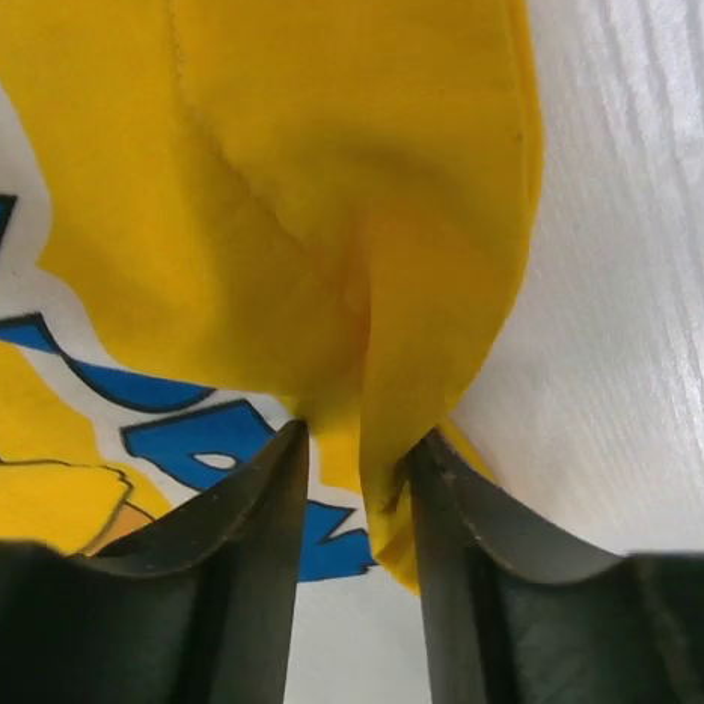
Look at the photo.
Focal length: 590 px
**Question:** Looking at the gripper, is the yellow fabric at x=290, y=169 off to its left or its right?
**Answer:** Should be left.

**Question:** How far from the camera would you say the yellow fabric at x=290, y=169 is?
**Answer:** The depth is 0.102 m.

